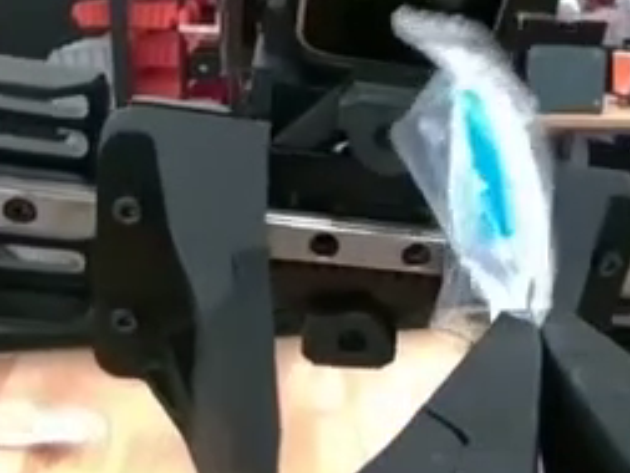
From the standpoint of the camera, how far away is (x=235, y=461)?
0.12 meters

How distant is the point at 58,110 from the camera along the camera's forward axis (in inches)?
6.60

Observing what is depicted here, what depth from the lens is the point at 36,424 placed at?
556 millimetres

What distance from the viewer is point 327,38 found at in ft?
0.58

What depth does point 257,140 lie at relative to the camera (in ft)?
0.49

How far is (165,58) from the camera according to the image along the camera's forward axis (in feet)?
8.47

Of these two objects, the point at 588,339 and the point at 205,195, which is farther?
the point at 205,195

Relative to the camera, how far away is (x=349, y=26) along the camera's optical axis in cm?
17.5

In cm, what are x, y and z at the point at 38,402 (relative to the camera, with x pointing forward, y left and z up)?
(58.4, 18.2, -11.1)

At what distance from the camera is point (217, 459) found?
128 mm

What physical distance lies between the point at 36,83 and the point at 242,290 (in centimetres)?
5.9

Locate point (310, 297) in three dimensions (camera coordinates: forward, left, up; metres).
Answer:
(0.186, 0.000, -0.014)

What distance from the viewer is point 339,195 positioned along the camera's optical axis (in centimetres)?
17.6

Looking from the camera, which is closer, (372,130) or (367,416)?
(372,130)

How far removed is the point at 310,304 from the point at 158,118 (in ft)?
0.20

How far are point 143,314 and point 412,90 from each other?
7.5 centimetres

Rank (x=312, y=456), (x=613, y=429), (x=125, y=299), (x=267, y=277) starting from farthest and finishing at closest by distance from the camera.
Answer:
(x=312, y=456), (x=125, y=299), (x=267, y=277), (x=613, y=429)

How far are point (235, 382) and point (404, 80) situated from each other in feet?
0.29

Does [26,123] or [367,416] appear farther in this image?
[367,416]

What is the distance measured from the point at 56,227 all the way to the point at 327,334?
0.201 ft

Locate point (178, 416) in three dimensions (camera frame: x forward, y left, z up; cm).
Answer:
(15.9, 2.5, -3.4)

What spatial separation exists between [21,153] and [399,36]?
0.08 meters

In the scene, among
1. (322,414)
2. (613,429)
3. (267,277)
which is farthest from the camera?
(322,414)
